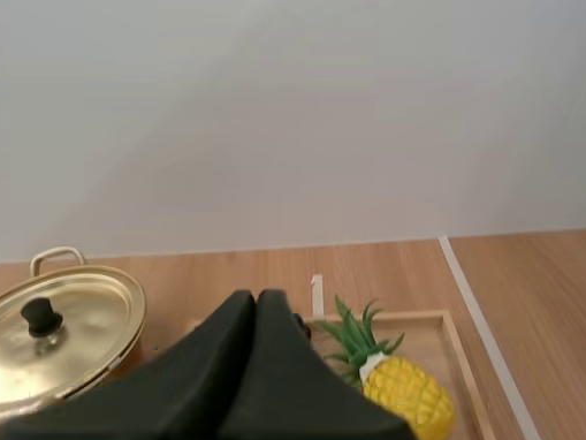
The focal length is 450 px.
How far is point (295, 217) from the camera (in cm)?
56.9
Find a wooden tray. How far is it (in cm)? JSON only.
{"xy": [432, 344], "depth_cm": 42.3}
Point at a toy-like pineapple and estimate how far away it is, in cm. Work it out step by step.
Pixel: (393, 382)
Edge pixels: (342, 321), (447, 435)
Apparent size = √((447 − 342)² + (435 − 321)²) = 155 px
True size ≈ 11.3 cm
Distance from the camera = focal length × true size ÷ apparent size = 450 × 11.3 ÷ 155 = 32.8 cm
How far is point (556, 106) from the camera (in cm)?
49.7
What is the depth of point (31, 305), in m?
0.38
